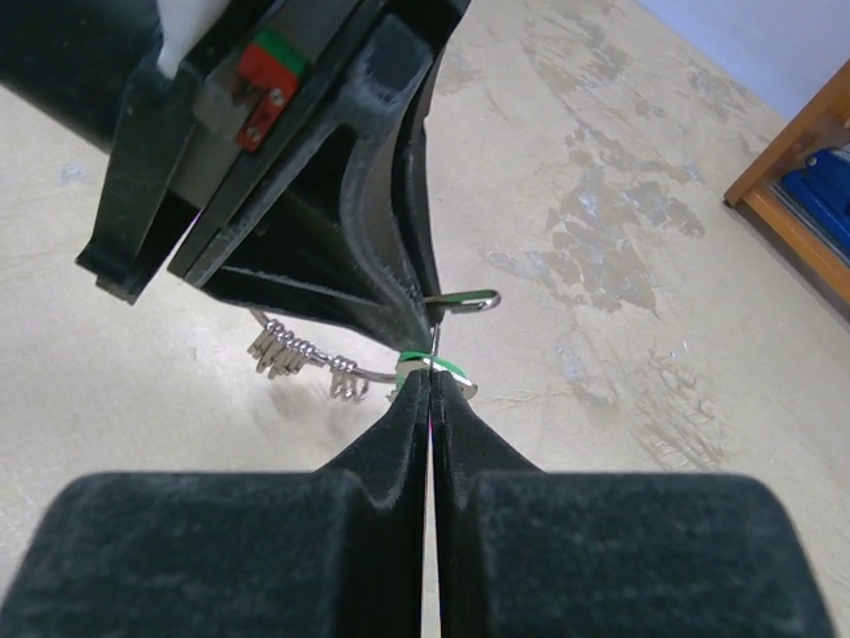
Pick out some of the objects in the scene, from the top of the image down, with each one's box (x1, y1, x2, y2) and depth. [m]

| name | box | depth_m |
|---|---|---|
| wooden shelf | [725, 61, 850, 206] | 0.336 |
| wooden shelf | [742, 182, 850, 303] | 0.370 |

